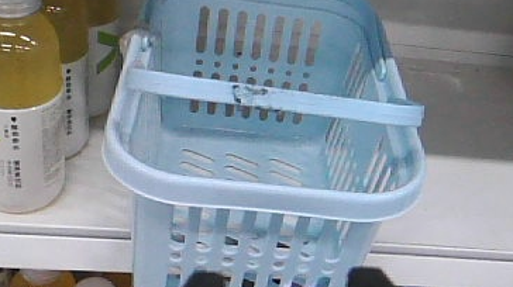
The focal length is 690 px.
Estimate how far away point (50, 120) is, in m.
0.511
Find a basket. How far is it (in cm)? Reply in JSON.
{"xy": [264, 144], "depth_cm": 68.1}
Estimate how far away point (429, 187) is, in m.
0.672
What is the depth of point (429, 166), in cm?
69.9
